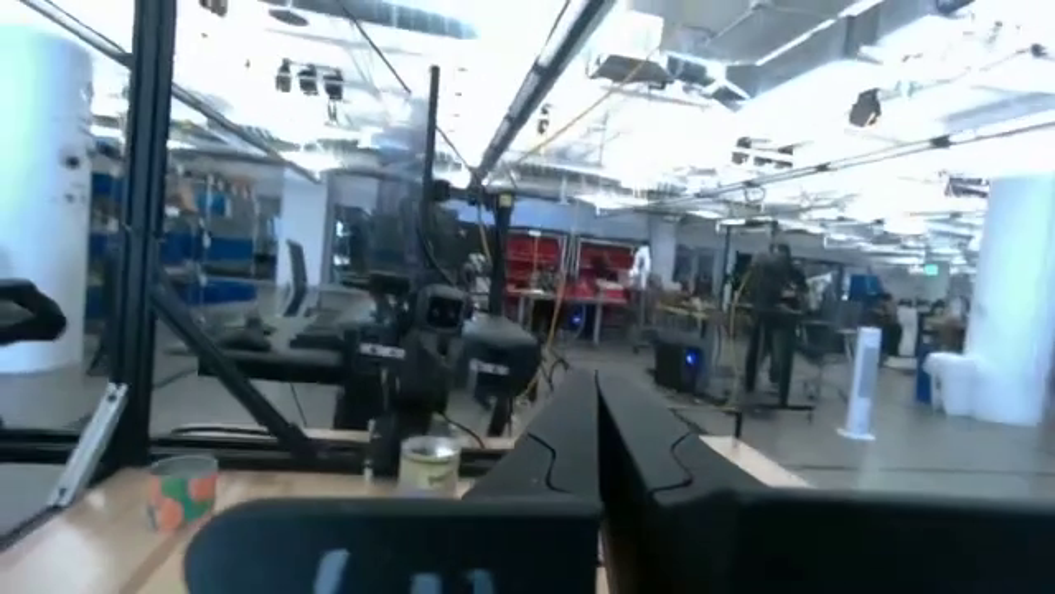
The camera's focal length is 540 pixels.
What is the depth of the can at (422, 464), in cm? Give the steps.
Physical size ≈ 6.2 cm
Endpoints: (401, 463), (457, 467)
Apparent size = √((457 − 401)² + (467 − 463)²) = 56 px
Depth = focal length × physical size ÷ apparent size = 540 × 6.2 ÷ 56 = 59.8 cm
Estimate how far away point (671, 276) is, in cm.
478.8
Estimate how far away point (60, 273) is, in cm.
336.0
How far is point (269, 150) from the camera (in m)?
4.07
